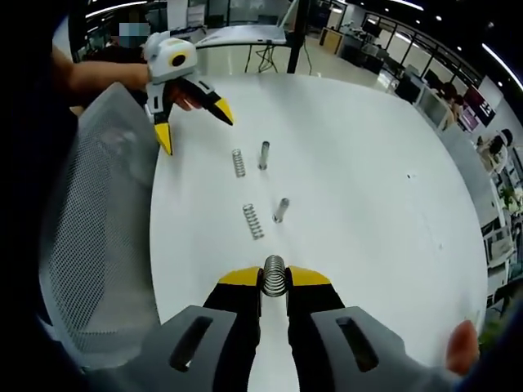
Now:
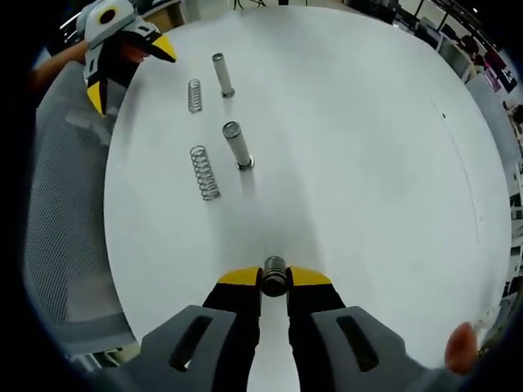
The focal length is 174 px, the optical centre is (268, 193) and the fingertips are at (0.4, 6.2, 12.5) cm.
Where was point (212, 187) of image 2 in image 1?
[259, 231]
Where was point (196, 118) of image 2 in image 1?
[241, 182]
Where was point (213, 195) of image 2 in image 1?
[259, 236]
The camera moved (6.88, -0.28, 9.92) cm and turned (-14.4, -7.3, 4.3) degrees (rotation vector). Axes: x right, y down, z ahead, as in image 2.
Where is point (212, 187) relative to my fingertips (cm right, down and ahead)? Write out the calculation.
In image 1: (259, 231)
Lens distortion: small
With the camera's turn undone = (259, 231) rotated by (14.4, 7.3, -4.3) degrees = (282, 186)
Parallax in x = 282 − 212 = 70 px
Pixels from centre = 282 − 268 = 14 px
Depth = (focal length × move right − pixels from centre × move ahead) ÷ parallax = (174 × 6.88 − 14 × 9.92) ÷ 70 = (1197.12 − 138.88) ÷ 70 = 1058.24 ÷ 70 = 15.1 cm
Right of the camera = (x − centre x) × depth ÷ focal length = (212 − 268) × 15.1 ÷ 174 = -4.9 cm
Down from the camera = (y − centre y) × depth ÷ focal length = (187 − 193) × 15.1 ÷ 174 = -0.5 cm
From the fingertips = (right, down, depth) − fingertips = (-4.9, -0.5, 15.1) − (0.4, 6.2, 12.5) = (-5.3, -6.7, 2.6) cm
Between the fingers? no
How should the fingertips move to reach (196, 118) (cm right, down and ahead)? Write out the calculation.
In image 1: (241, 182)
Lens distortion: too large to triangulate
Depth ≈ 17.2 cm
Right of the camera ≈ -8.1 cm
Down from the camera ≈ -8.5 cm
From the fingertips = (right, down, depth) − fingertips = (-8.1, -8.5, 17.2) − (0.4, 6.2, 12.5) = (-8.5, -14.7, 4.7) cm
Between the fingers? no
